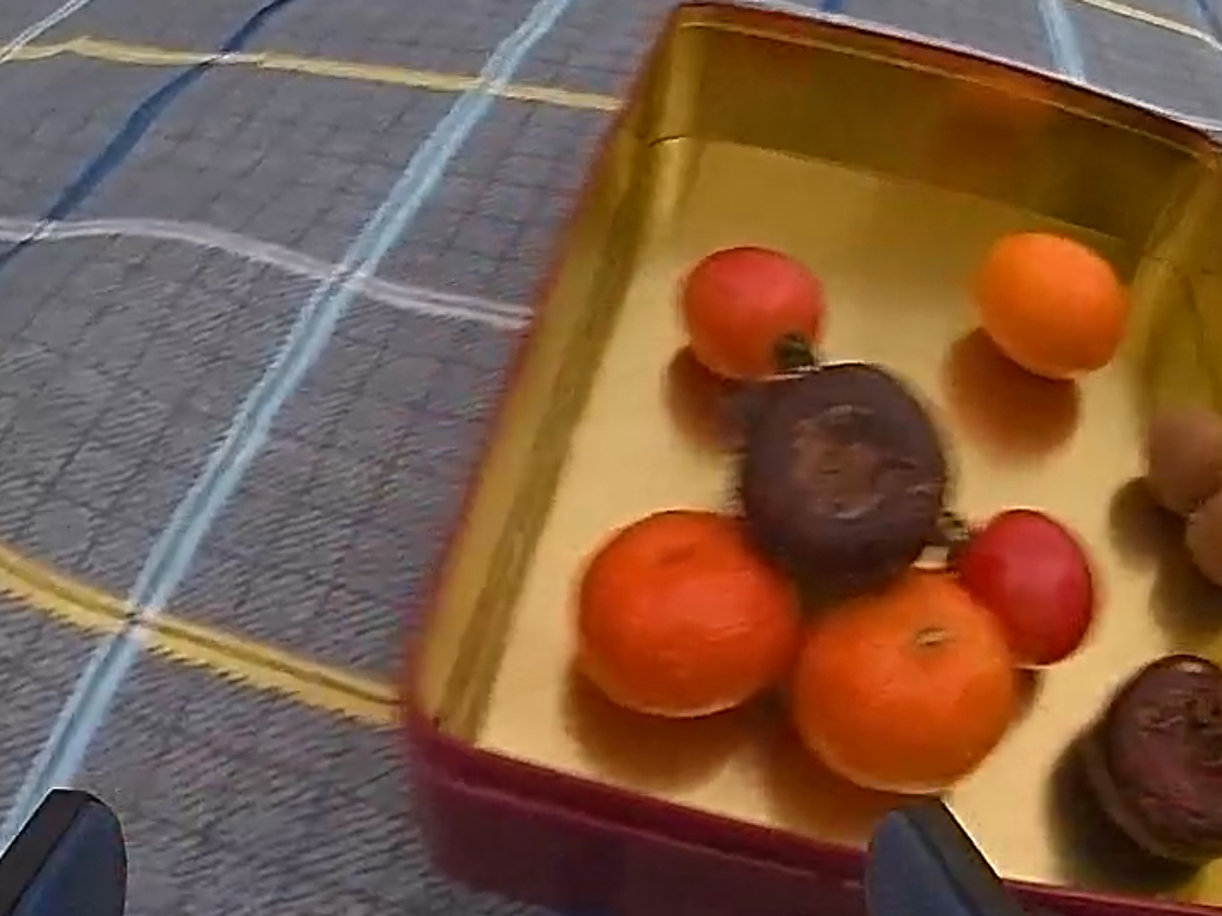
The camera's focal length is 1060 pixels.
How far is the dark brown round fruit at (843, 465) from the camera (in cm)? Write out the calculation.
Actual size ≈ 3.9 cm
Endpoints: (843, 363), (843, 593)
Apparent size = 593 - 363 = 230 px
Distance = focal length · actual size / apparent size = 1060 · 3.9 / 230 = 18.0 cm
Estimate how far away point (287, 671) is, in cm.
20.1
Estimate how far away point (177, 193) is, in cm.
29.8
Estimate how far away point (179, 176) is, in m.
0.304
